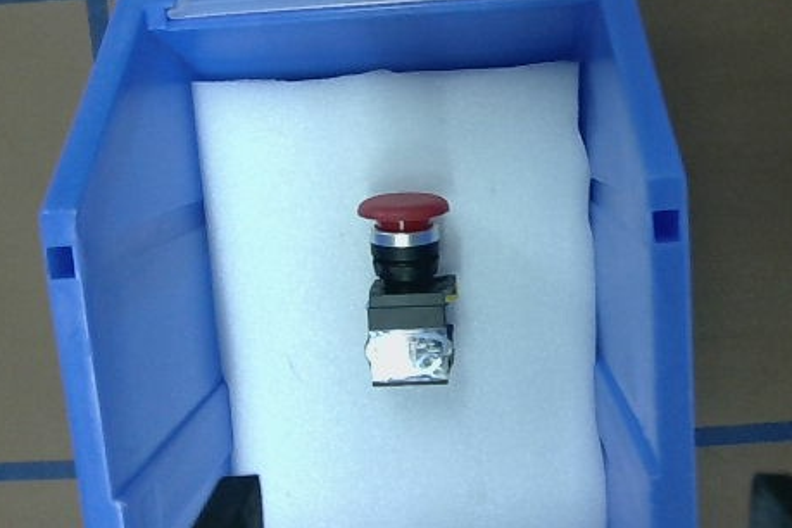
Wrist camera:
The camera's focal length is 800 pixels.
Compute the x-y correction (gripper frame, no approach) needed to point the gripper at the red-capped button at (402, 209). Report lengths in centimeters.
3.3 cm left / 3.7 cm up.
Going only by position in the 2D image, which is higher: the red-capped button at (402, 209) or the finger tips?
The red-capped button at (402, 209).
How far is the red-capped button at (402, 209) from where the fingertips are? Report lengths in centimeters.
About 17.9 cm.
